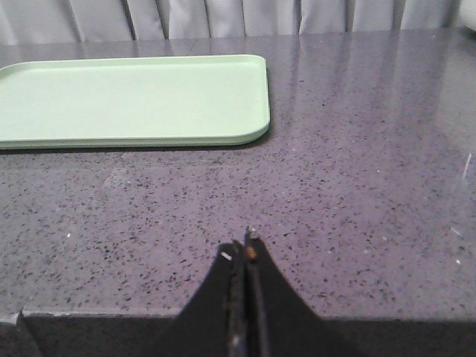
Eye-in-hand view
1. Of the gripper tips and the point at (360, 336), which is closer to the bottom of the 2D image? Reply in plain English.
The point at (360, 336) is nearer the bottom of the 2D image than the gripper tips.
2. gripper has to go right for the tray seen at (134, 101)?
nope
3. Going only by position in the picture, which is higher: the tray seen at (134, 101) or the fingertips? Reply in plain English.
The tray seen at (134, 101) is higher in the picture.
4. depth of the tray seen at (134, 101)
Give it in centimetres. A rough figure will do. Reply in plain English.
It's 42 cm away.
